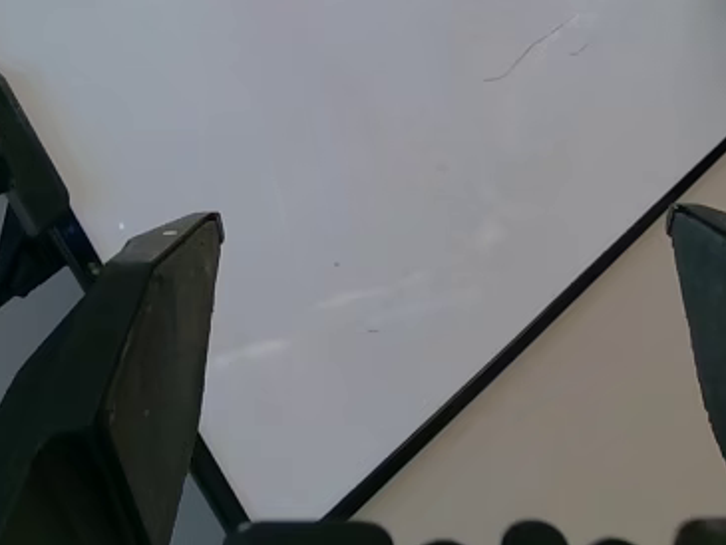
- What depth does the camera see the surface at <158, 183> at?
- 88 millimetres
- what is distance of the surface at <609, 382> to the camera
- 133 millimetres
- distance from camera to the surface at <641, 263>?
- 148 millimetres
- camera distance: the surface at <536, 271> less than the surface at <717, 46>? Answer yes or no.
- yes
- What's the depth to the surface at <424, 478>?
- 121 millimetres
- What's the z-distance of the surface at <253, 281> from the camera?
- 95 millimetres
